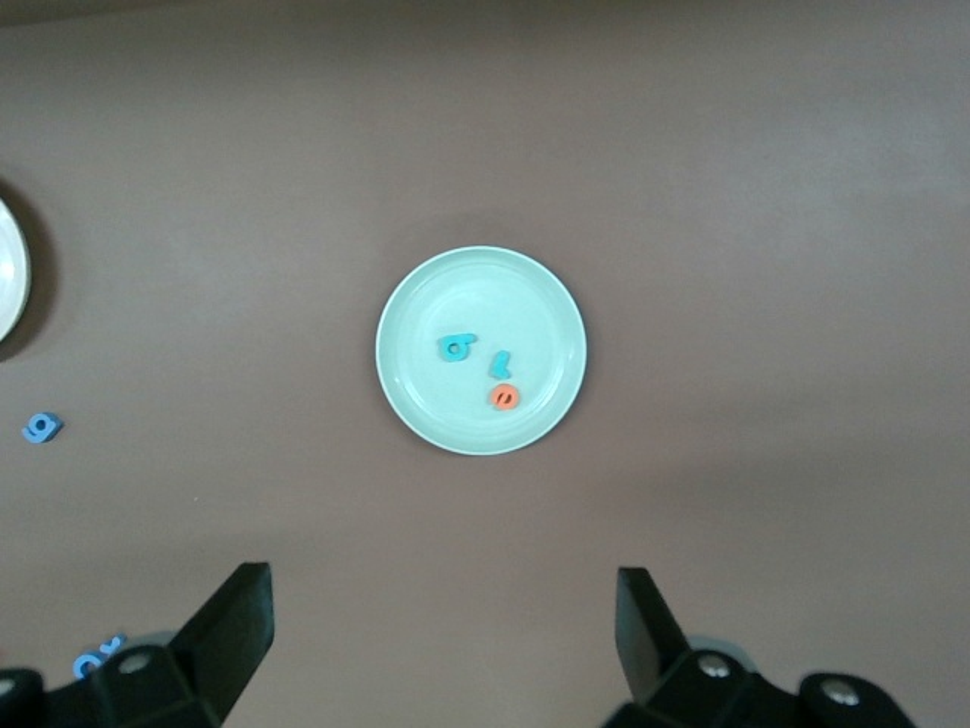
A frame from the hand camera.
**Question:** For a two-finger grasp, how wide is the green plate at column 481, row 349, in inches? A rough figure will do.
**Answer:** 8 inches.

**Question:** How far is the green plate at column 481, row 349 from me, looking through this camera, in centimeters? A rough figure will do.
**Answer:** 58 centimeters.

